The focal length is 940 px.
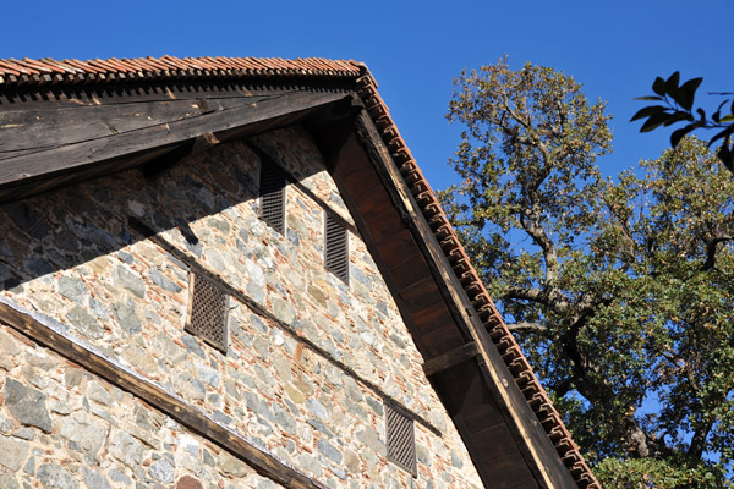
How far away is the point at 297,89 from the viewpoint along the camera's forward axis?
911 centimetres

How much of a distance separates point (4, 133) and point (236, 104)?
2744 millimetres

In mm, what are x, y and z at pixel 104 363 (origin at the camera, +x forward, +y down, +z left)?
(6195, 785, 1728)

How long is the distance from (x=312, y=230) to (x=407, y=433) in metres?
2.23

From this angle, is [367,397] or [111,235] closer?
[111,235]

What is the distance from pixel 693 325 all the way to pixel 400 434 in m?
10.2

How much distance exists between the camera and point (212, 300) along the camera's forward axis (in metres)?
7.53

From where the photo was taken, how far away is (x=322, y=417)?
317 inches

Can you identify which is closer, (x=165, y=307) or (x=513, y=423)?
(x=165, y=307)

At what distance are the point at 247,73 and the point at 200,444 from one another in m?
3.17

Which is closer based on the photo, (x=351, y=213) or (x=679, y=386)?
(x=351, y=213)

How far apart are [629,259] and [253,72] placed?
1313 cm

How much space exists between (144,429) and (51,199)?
5.59ft

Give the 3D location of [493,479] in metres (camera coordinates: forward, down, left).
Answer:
(9.55, 2.39, -1.29)

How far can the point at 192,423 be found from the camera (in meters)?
6.64

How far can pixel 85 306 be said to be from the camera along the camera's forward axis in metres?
6.31

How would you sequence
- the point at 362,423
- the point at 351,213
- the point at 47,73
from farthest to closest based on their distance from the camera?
the point at 351,213
the point at 362,423
the point at 47,73

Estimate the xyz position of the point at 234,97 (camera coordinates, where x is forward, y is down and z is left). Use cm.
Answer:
(792, -124, 112)

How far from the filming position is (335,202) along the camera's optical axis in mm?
10227

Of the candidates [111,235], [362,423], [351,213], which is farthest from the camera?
[351,213]

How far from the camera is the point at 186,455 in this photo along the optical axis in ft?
21.4

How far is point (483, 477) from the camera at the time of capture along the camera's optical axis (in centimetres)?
959

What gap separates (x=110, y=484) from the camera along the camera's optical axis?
5902mm
